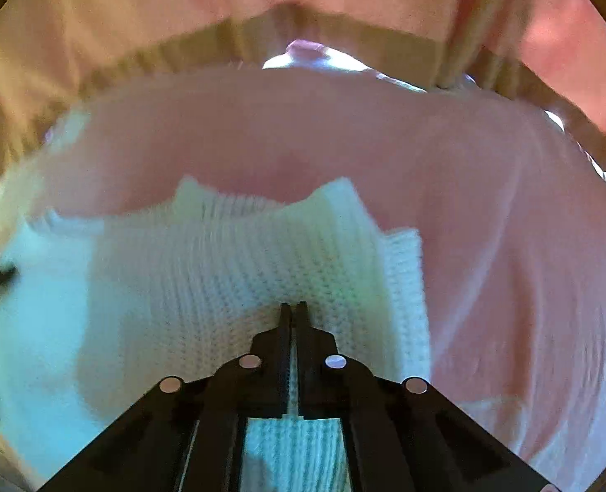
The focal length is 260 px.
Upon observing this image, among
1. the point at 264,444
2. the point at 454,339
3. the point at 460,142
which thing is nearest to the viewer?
the point at 264,444

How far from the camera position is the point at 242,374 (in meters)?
0.070

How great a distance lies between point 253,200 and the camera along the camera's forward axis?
152 millimetres

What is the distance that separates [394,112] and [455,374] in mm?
203

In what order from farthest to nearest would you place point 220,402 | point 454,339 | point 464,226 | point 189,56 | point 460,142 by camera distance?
point 189,56
point 460,142
point 464,226
point 454,339
point 220,402

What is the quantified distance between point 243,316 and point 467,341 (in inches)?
5.05

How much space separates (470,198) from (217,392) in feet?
0.636

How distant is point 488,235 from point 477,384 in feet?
0.333

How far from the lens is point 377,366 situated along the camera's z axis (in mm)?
101

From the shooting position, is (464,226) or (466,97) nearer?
(464,226)

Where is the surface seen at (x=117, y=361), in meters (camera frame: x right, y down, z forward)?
(-0.106, 0.067, 0.107)

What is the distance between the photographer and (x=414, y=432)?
48 millimetres

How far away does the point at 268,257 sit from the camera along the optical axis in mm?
128

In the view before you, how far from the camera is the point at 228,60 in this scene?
23.6 centimetres

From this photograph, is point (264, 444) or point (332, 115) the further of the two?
point (332, 115)

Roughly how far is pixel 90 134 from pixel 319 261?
0.302m

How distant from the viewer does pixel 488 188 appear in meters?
0.162

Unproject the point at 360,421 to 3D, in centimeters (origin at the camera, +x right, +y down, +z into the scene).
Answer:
(1.5, 4.4, 5.2)

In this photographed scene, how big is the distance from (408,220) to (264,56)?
0.809 feet

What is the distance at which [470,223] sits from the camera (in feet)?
0.496

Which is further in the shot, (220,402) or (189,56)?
(189,56)

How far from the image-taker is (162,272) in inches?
4.99

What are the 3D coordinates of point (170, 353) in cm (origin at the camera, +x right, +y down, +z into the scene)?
(-6.8, 5.5, 11.1)
